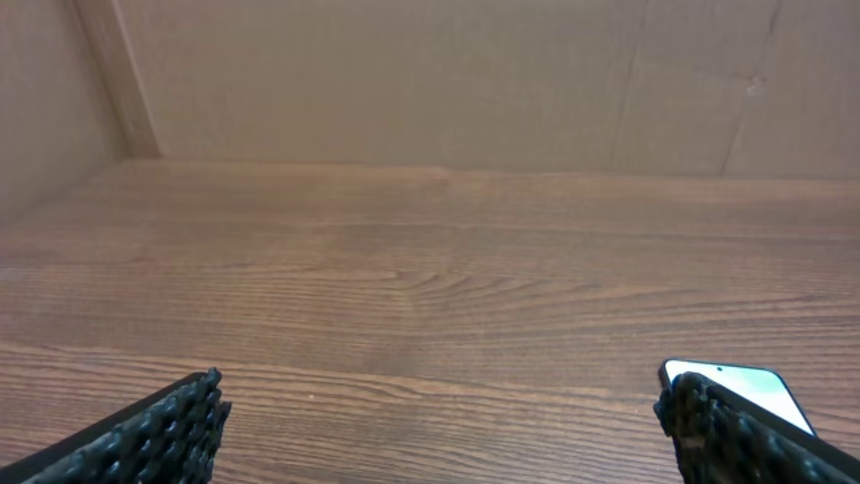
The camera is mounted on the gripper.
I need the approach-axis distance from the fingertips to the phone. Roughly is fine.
0.14 metres.

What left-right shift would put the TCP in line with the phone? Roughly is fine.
0.22 metres to the right.

